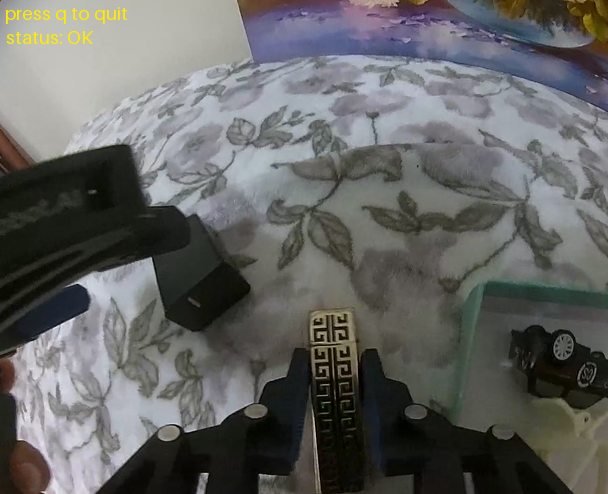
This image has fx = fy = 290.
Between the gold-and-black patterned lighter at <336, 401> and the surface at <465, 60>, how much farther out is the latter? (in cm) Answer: Roughly 12.3 centimeters
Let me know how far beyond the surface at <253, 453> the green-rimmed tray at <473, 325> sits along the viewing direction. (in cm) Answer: Roughly 2.8 centimeters
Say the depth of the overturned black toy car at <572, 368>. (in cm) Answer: Roughly 6.5 centimeters
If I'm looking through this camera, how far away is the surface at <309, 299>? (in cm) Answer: Roughly 14.3 centimeters
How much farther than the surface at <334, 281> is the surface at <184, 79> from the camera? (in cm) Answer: Roughly 22.8 centimeters
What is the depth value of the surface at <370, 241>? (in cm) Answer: Roughly 15.1 centimeters
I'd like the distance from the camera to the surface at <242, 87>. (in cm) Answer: Roughly 28.6 centimeters
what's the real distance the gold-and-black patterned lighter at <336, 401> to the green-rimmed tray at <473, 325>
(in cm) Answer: Roughly 6.1 centimeters
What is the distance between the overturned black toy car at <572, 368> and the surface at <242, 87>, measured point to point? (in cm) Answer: Roughly 35.6 centimeters
